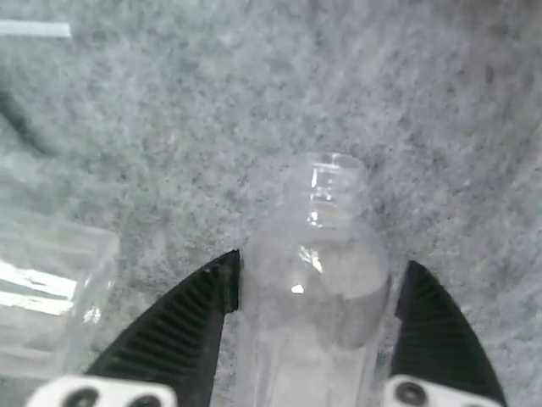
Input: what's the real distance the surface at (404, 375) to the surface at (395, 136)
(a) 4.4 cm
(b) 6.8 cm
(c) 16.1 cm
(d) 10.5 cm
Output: b
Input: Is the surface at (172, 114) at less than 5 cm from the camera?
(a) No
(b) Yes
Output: a
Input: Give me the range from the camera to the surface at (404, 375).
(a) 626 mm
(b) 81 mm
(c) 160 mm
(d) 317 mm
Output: b
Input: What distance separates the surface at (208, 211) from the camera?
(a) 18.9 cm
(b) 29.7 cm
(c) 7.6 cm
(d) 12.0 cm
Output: d
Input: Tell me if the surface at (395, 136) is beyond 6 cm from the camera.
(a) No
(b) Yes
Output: b
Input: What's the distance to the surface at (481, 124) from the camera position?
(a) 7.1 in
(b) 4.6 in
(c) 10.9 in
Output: b
